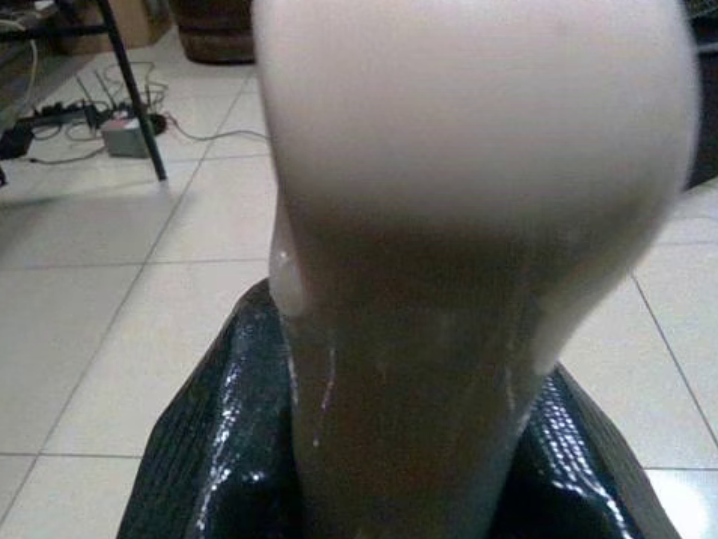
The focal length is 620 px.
Say how much deeper point 79,411 sits than point 357,494.
(A) 159.2 cm
(B) 94.0 cm
(C) 269.8 cm
(D) 55.5 cm
Answer:
(B) 94.0 cm
How far does point 20,484 lie from the point of view of this shot?
(A) 90.9 cm
(B) 44.6 cm
(C) 21.9 cm
(D) 185.0 cm
Answer:
(A) 90.9 cm
Point 655,350 further away than point 191,384?
(A) Yes
(B) No
Answer:
(A) Yes
Guess how far point 687,356 is from the lens.
(A) 56.5 cm
(B) 17.9 cm
(C) 31.8 cm
(D) 100.2 cm
Answer:
(D) 100.2 cm
Checking: how far is point 687,356 from point 655,350?
(A) 8.7 cm
(B) 16.5 cm
(C) 4.6 cm
(D) 31.1 cm
Answer:
(C) 4.6 cm
Checking: how far is point 32,499 from my camera right now?
(A) 154.4 cm
(B) 89.0 cm
Answer:
(B) 89.0 cm
Could you tell me how far apart point 191,384 and point 79,411 really are?
(A) 483.4 cm
(B) 175.4 cm
(C) 291.2 cm
(D) 105.7 cm
Answer:
(D) 105.7 cm
